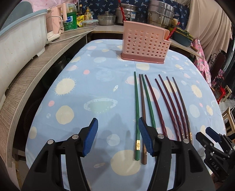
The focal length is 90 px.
spatial distance point x=126, y=23 to the pink perforated utensil holder at x=144, y=44: 97 mm
true distance the blue patterned tablecloth at x=94, y=82 to point x=150, y=121: 172 mm
nearest to cam (the blue patterned tablecloth at x=94, y=82|point x=106, y=54): The blue patterned tablecloth at x=94, y=82
point x=65, y=81 z-depth: 235 mm
the pink perforated utensil holder at x=144, y=44 range from camera: 269 mm
depth at point x=179, y=130: 163 mm
measured depth of point x=150, y=121: 178 mm
